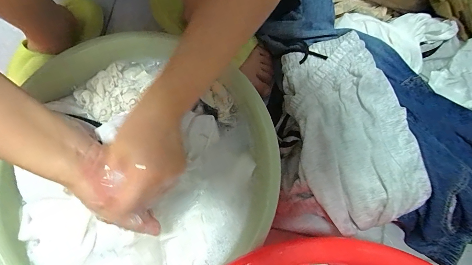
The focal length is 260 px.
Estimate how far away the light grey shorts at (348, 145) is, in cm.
39.0
